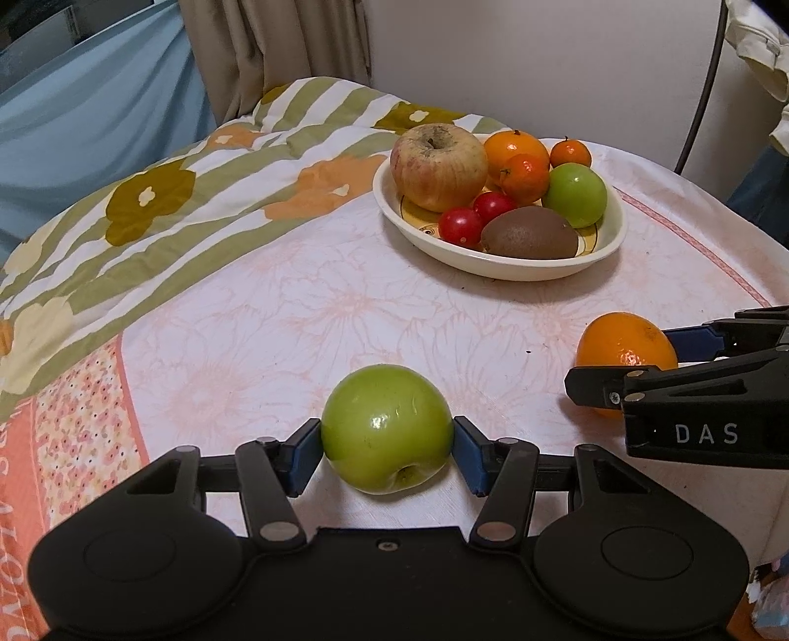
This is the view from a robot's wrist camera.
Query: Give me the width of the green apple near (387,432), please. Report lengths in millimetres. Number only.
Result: 50
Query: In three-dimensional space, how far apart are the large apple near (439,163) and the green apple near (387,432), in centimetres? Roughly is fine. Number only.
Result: 19
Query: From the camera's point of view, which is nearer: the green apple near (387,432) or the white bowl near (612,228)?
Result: green apple
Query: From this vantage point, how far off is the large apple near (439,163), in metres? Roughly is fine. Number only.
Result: 0.23
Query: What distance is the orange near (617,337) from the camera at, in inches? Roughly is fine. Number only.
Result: 6
